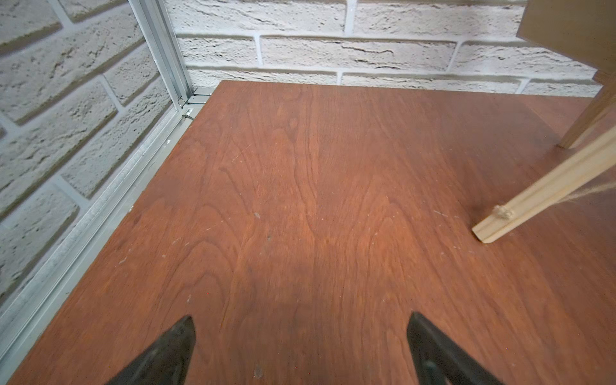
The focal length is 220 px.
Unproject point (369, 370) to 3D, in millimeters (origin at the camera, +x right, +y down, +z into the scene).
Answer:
(42, 101, 134)

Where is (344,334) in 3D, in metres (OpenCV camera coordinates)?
(0.028, 0.086, 0.147)

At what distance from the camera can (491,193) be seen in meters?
0.225

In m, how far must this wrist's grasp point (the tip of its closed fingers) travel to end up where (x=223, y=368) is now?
0.081

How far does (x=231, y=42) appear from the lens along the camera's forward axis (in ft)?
1.156

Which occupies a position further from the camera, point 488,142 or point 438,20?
point 438,20

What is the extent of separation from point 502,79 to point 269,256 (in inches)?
18.18

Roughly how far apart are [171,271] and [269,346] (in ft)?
0.320

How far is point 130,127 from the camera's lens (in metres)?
0.311

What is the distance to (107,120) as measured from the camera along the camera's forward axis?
27.6cm

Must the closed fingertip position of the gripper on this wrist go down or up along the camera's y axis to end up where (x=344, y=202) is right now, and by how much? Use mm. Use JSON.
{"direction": "up", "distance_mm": 47}

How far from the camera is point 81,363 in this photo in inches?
5.49

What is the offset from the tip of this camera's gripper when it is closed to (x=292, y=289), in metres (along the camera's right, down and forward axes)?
(-0.009, 0.015, 0.070)

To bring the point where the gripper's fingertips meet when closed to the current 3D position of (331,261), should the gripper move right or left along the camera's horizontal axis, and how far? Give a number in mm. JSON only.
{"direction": "right", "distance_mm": 24}

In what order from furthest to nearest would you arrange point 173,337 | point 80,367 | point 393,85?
point 393,85
point 80,367
point 173,337

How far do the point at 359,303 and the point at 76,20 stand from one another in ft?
1.269

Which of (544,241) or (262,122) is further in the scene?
(262,122)

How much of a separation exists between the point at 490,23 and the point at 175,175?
0.469m

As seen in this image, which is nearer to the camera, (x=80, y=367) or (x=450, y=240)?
(x=80, y=367)

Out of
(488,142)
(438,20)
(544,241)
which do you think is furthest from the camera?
(438,20)

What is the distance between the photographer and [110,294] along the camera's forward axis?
0.544 feet

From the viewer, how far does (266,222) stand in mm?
203

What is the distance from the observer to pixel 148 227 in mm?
203

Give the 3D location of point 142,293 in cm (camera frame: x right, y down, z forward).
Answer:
(-12.4, 6.8, 16.6)

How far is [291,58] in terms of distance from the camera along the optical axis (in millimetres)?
362

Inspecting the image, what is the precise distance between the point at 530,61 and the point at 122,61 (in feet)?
1.976

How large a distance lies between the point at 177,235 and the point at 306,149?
0.165 metres
